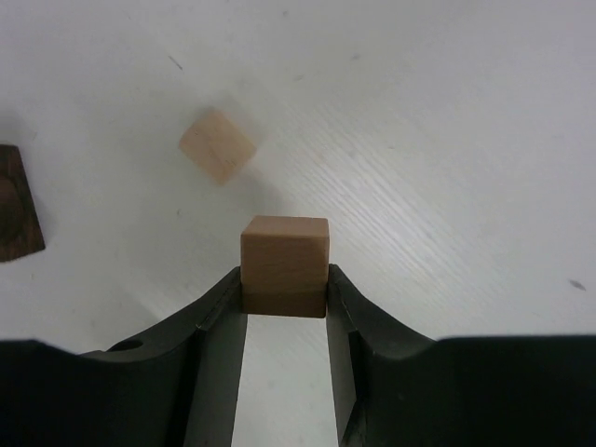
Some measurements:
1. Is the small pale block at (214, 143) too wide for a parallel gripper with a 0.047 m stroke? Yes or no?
no
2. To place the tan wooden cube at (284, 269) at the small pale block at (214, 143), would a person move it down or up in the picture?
up
